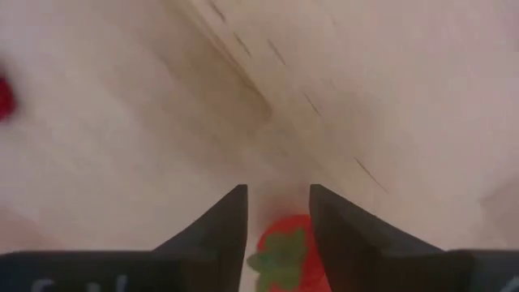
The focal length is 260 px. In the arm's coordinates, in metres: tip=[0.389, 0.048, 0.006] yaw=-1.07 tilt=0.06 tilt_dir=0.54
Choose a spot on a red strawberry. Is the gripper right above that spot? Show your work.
Red strawberry: at (289, 253)
Going straight down, the gripper lands at: (279, 175)
Gap right in the picture ≈ 0.003 m
Gap up in the picture ≈ -0.029 m
Picture right, in the arm's axes = (cos(yaw), sin(yaw)) = (cos(-1.07), sin(-1.07)) = (0.480, -0.877)
Picture up, in the arm's axes = (-sin(yaw), cos(yaw)) = (0.877, 0.480)
Move = gap right · picture right + gap up · picture up = 0.003 · (0.480, -0.877) + (-0.029) · (0.877, 0.480) = (-0.024, -0.017) m
New position = tip + move = (0.389, 0.048) + (-0.024, -0.017) = (0.365, 0.031) m
Distance to move = √((-0.024)² + (-0.017)²) = 0.029 m
Lined up (within 0.02 m)? 0.029 ≥ 0.02, so no
